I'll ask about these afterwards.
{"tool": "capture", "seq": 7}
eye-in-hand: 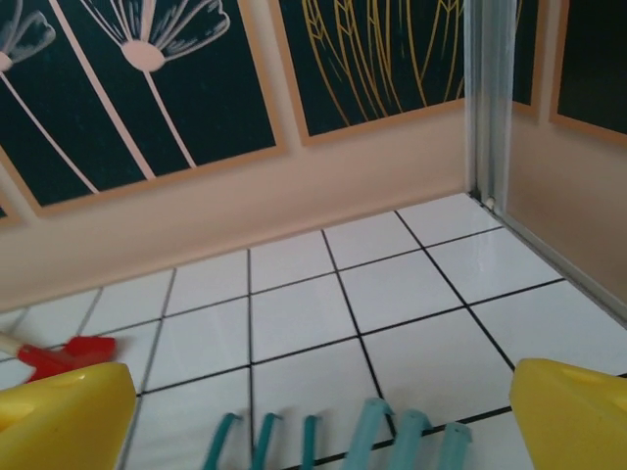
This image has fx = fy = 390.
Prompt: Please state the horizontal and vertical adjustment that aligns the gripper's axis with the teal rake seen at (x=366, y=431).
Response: 3.1 cm right / 14.1 cm down

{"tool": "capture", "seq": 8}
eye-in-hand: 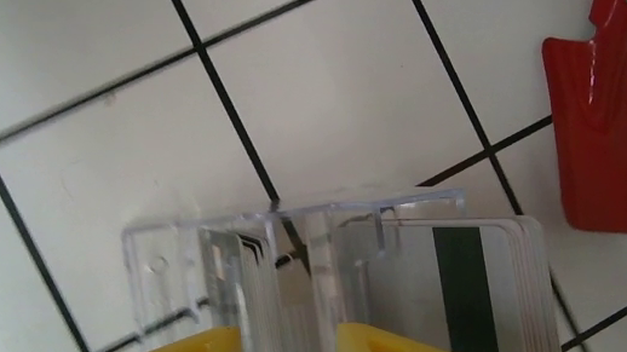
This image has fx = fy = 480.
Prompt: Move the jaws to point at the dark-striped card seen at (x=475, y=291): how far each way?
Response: 4.2 cm right / 0.2 cm up

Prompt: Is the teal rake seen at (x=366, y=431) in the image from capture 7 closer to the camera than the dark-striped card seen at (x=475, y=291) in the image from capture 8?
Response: no

